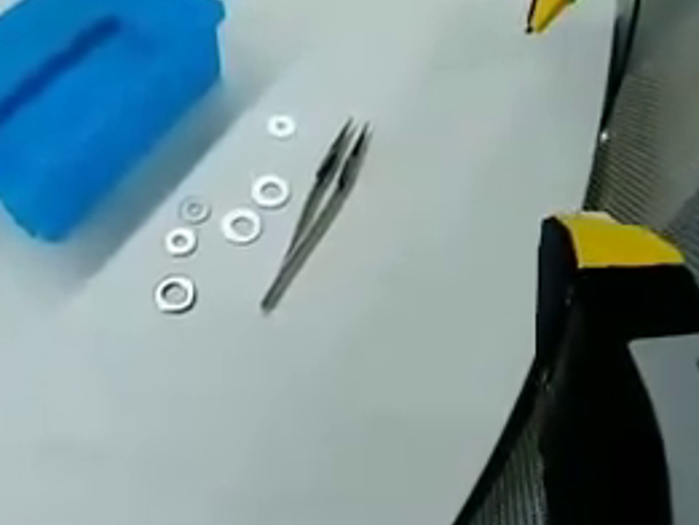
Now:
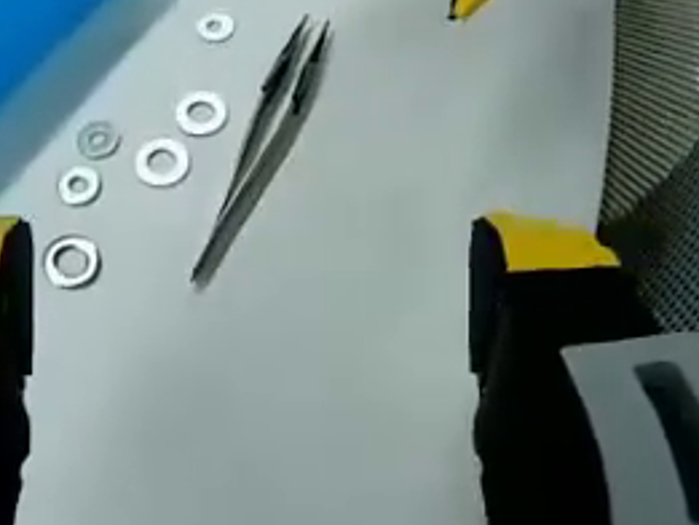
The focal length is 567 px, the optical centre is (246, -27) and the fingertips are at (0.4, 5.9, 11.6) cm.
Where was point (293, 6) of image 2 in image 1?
[341, 109]
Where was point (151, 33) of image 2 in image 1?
[232, 130]
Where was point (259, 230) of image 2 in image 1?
[311, 274]
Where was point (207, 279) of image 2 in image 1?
[272, 307]
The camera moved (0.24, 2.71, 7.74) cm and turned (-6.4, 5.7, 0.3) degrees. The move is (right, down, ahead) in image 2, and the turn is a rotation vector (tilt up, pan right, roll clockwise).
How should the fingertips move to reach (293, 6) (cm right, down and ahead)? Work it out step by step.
In image 1: (341, 109)
Lens distortion: too large to triangulate
Estimated depth: about 25.4 cm
Right of the camera = (x - centre x) * depth / focal length = (293 - 246) * 25.4 / 567 = 2.1 cm
Down from the camera = (y - centre y) * depth / focal length = (6 - (-27)) * 25.4 / 567 = 1.5 cm
Offset = (right, down, depth) - fingertips = (2.1, 1.5, 25.4) - (0.4, 5.9, 11.6) = (1.7, -4.4, 13.8) cm
Between the fingers? no
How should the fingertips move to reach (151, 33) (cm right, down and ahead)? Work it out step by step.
In image 1: (232, 130)
Lens distortion: too large to triangulate
Estimated depth: about 24.1 cm
Right of the camera = (x - centre x) * depth / focal length = (151 - 246) * 24.1 / 567 = -4.0 cm
Down from the camera = (y - centre y) * depth / focal length = (33 - (-27)) * 24.1 / 567 = 2.6 cm
Offset = (right, down, depth) - fingertips = (-4.0, 2.6, 24.1) - (0.4, 5.9, 11.6) = (-4.4, -3.3, 12.5) cm
Between the fingers? no
